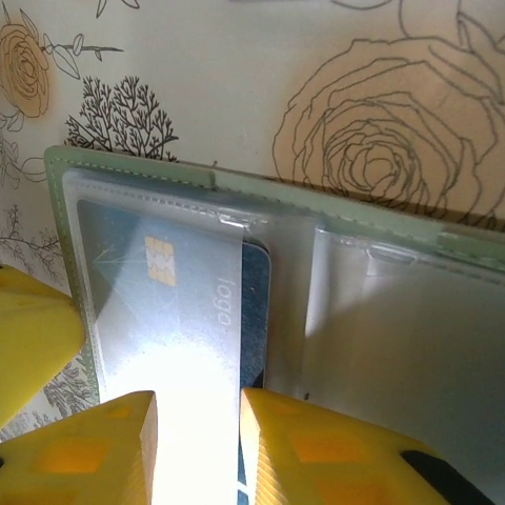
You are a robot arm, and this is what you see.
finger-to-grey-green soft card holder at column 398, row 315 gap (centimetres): 4.9
